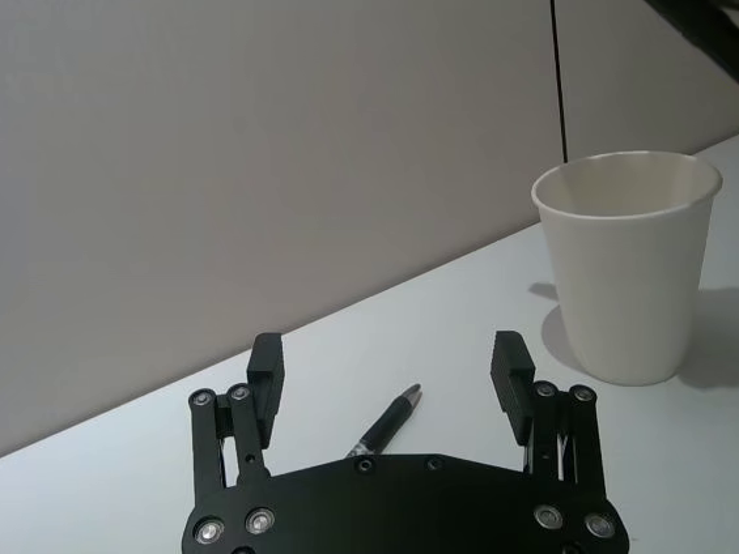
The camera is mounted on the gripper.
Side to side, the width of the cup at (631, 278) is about 7.9 centimetres.
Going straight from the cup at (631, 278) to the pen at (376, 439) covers 16.0 centimetres.
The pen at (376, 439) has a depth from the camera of 28.7 centimetres.
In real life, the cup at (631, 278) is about 12.8 centimetres long.
